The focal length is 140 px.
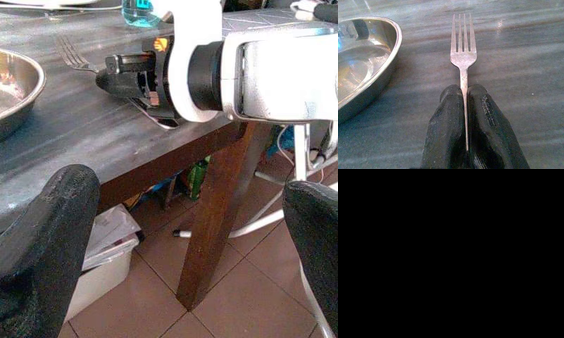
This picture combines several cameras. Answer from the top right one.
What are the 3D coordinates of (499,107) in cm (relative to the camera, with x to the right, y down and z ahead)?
(3.3, 1.7, 9.8)

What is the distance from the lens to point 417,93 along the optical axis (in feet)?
0.38

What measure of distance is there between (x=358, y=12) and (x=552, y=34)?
1.044 ft

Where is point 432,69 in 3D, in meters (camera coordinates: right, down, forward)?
(-0.017, -0.012, 0.133)

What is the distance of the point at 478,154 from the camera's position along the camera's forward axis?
0.221 ft

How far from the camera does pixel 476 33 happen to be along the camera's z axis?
0.16 metres

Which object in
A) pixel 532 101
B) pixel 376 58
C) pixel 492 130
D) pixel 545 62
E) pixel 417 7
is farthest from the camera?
pixel 417 7

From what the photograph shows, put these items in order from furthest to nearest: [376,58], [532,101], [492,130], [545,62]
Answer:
[376,58] > [545,62] > [532,101] > [492,130]

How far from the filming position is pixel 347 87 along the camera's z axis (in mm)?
131

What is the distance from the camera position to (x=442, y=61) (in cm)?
13.8

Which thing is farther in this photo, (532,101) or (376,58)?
(376,58)

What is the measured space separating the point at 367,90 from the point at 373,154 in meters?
0.04

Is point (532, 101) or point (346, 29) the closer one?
point (532, 101)

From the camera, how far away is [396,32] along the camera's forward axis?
131 millimetres

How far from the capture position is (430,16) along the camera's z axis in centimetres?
21.4

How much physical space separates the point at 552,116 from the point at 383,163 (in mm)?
109

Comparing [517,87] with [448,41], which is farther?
[448,41]

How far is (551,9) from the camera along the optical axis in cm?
17.8

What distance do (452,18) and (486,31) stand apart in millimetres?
60

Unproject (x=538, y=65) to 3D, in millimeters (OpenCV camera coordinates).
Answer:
(74, -14, 121)

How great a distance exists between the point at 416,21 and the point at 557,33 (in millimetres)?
175

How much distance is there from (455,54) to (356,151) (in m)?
0.10

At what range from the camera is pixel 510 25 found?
168 mm
